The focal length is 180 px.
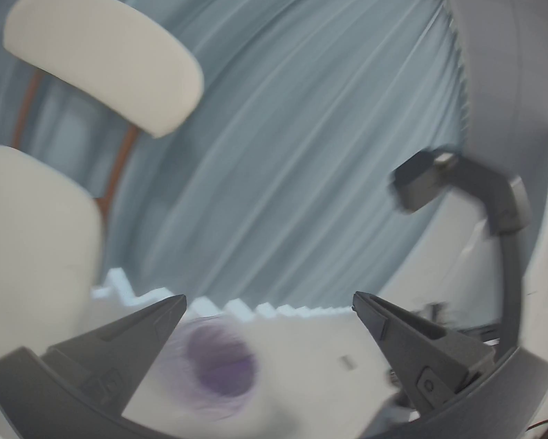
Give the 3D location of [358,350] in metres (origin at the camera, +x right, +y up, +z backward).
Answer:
(0.679, -1.057, -1.182)

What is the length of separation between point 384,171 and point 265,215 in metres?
0.662

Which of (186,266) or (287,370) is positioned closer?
(186,266)

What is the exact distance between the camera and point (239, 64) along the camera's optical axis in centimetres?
38.5

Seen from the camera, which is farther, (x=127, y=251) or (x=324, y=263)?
(x=324, y=263)

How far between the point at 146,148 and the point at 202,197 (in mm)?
216

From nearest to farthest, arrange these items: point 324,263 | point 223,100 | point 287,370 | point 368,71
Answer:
point 223,100
point 368,71
point 287,370
point 324,263

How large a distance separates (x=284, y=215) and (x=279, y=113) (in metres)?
0.346

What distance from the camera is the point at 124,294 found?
0.529 meters

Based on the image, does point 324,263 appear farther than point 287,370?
Yes

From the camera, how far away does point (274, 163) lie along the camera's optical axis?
51.4 cm

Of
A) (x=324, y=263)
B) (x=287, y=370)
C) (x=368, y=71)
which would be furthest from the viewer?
(x=324, y=263)

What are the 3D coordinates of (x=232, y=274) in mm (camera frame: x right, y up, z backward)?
(-168, -226, -706)

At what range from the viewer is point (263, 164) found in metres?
0.520

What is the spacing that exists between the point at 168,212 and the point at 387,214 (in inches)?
47.71

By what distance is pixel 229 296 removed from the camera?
2.388 ft

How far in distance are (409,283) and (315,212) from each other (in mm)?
2151

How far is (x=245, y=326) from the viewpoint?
0.855m

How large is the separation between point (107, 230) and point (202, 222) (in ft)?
0.958

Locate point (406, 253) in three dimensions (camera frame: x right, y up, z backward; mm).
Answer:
(1605, -425, -1872)

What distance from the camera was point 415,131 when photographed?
78.7 cm

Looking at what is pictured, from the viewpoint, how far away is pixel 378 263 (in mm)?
1473

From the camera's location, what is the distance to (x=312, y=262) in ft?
3.053
